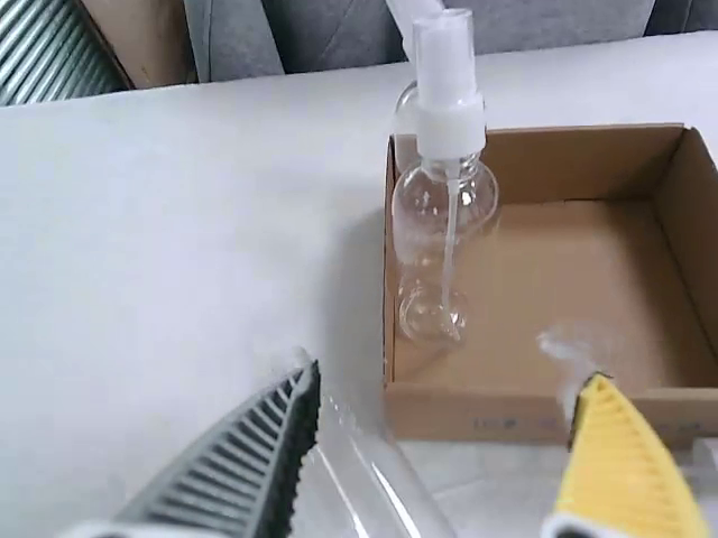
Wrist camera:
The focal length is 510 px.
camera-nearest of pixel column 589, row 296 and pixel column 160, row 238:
pixel column 589, row 296
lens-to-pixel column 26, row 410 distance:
0.238 meters
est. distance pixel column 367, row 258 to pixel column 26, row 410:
0.181 meters
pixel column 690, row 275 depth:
0.246 meters
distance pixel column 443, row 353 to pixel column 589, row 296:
0.080 meters
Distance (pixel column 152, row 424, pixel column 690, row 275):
0.262 meters
